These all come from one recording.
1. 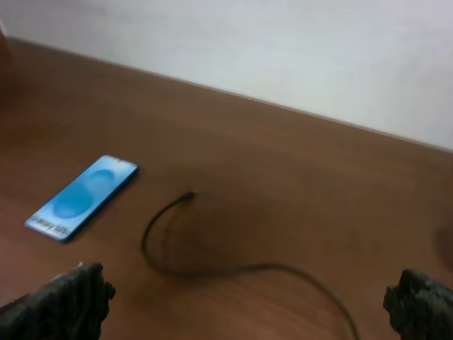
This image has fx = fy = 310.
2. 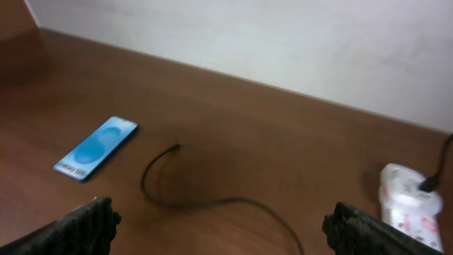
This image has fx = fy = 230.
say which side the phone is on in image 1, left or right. left
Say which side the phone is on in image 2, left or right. left
